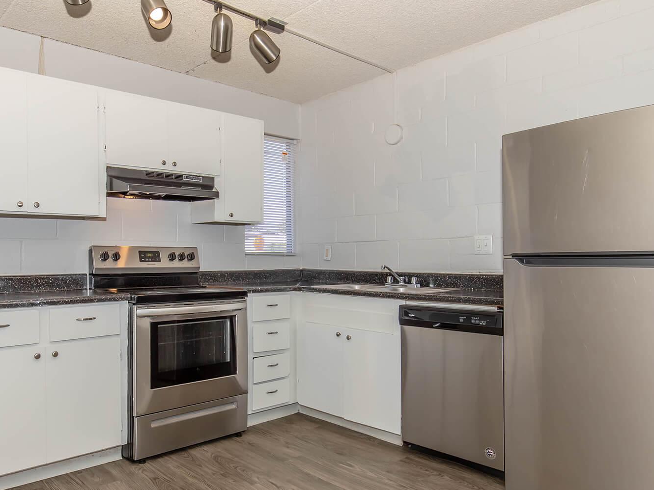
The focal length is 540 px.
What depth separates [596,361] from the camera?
2235mm

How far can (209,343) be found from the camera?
3276 mm

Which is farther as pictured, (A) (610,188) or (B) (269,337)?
(B) (269,337)

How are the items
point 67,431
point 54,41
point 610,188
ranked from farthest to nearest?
point 54,41 → point 67,431 → point 610,188

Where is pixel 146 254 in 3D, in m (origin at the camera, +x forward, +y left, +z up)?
(3.62, 1.23, -0.07)

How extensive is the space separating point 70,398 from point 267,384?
1.30 m

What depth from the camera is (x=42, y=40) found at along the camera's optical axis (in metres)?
3.24

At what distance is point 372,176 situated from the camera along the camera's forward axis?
13.9ft

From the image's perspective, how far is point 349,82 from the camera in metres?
4.29

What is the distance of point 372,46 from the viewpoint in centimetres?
361

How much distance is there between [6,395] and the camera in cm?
249

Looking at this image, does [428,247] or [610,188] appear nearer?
[610,188]

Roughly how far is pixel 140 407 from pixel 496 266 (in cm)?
227

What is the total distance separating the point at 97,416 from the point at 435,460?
1.85 metres

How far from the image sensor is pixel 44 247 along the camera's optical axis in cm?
321

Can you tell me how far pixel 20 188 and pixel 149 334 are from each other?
3.44 ft

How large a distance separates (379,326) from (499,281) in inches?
30.0

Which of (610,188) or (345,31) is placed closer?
(610,188)

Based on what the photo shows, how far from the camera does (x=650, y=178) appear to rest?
211 centimetres

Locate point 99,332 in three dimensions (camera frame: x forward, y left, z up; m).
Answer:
(2.85, 1.23, -0.47)

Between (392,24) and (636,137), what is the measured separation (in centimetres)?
164

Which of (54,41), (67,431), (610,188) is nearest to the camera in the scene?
(610,188)

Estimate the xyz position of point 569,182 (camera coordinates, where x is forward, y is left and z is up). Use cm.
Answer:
(231, -99, 26)
